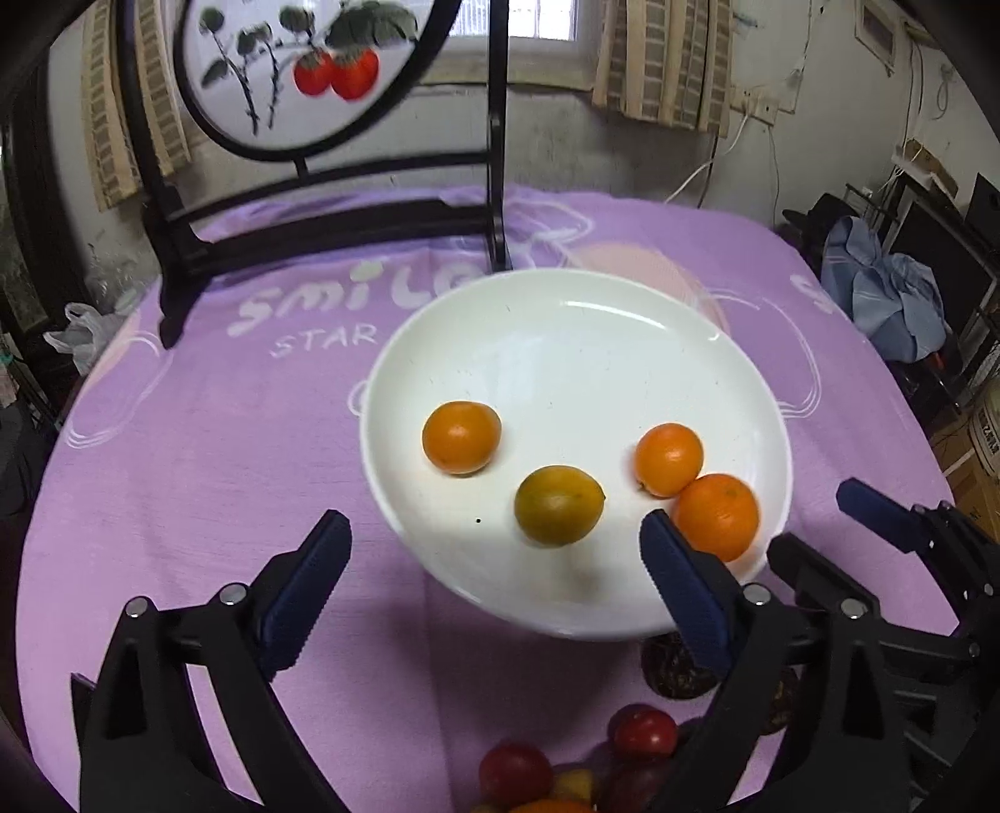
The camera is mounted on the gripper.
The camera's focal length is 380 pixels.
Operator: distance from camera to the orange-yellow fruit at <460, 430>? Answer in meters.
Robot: It's 0.187 m away.
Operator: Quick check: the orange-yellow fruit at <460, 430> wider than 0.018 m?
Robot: yes
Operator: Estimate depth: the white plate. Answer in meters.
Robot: It's roughly 0.261 m from the lens.
